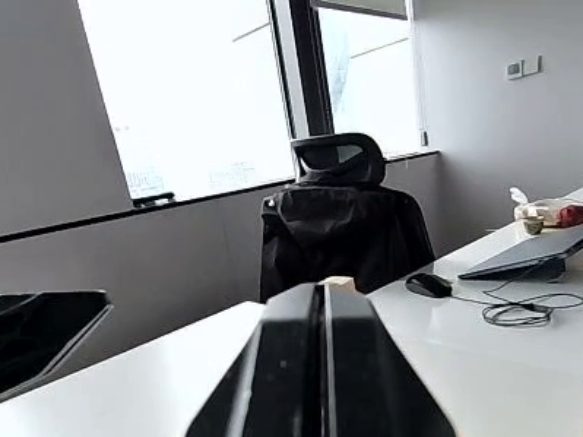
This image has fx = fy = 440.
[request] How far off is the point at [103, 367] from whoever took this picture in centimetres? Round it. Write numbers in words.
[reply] Eighty centimetres.
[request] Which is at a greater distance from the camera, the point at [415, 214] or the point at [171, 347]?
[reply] The point at [415, 214].
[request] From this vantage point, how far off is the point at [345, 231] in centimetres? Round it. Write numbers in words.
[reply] One hundred one centimetres.
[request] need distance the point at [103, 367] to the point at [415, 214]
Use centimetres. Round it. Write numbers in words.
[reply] Seventy-two centimetres.
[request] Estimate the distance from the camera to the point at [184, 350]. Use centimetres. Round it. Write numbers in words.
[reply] Eighty centimetres.
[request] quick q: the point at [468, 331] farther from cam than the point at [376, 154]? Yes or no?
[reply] No.
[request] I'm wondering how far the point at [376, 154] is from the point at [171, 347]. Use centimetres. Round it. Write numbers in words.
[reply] Sixty-four centimetres.
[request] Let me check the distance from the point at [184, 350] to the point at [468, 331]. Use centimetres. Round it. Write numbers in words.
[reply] Fifty centimetres.
